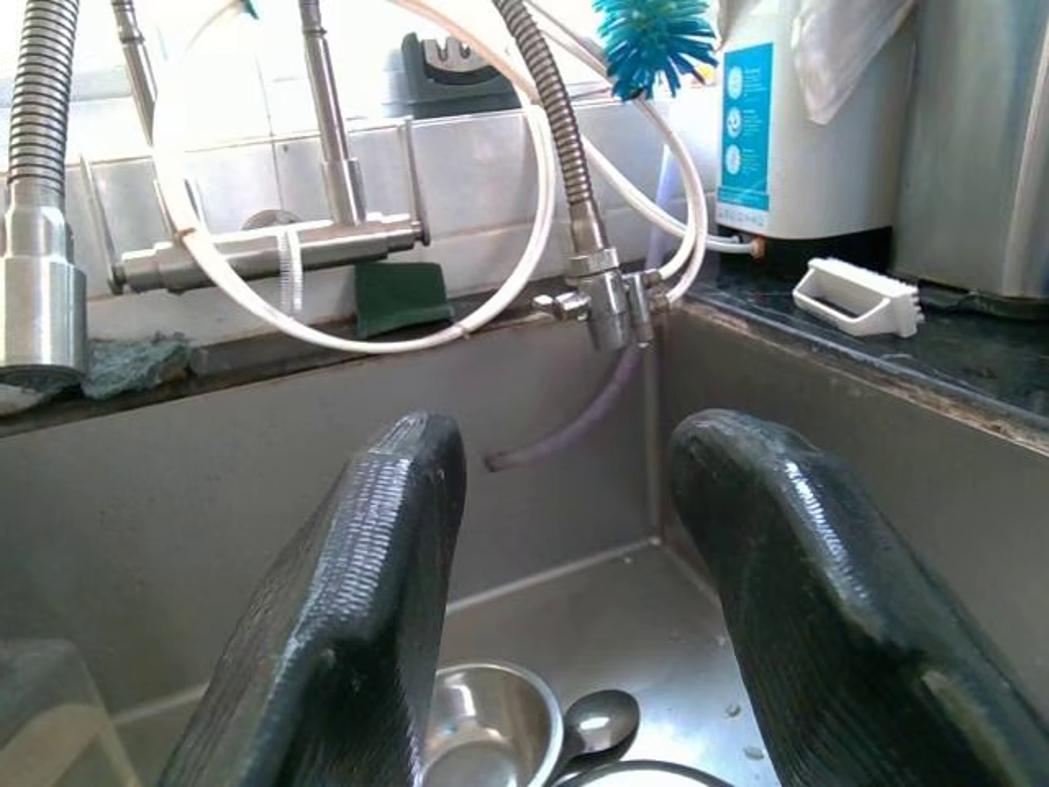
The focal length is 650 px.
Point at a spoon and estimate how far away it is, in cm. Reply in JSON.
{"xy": [602, 720], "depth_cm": 39.8}
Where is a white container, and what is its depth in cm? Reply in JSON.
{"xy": [799, 179], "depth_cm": 40.6}
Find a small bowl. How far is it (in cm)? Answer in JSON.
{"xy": [494, 730], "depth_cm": 38.7}
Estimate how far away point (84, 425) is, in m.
0.366
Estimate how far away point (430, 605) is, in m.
0.075
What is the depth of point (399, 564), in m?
0.062
